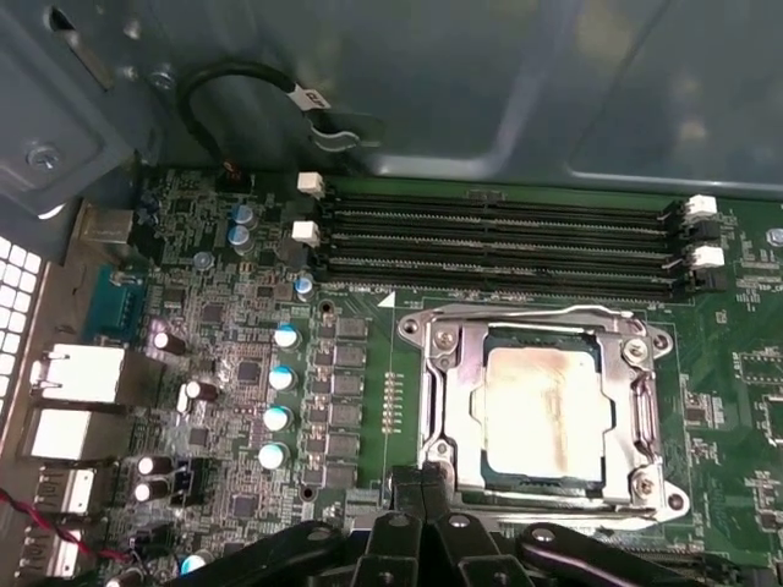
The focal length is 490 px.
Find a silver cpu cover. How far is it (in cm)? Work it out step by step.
Pixel: (540, 428)
Opposite edges: (420, 415), (657, 418)
Apparent size = sqrt((657 - 420)^2 + (418 - 415)^2) = 237 px
True size ≈ 8.3 cm
Depth = focal length * true size / apparent size = 490 * 8.3 / 237 = 17.2 cm
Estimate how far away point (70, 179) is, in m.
0.138
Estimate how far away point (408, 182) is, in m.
0.199
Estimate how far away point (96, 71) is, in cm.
12.5
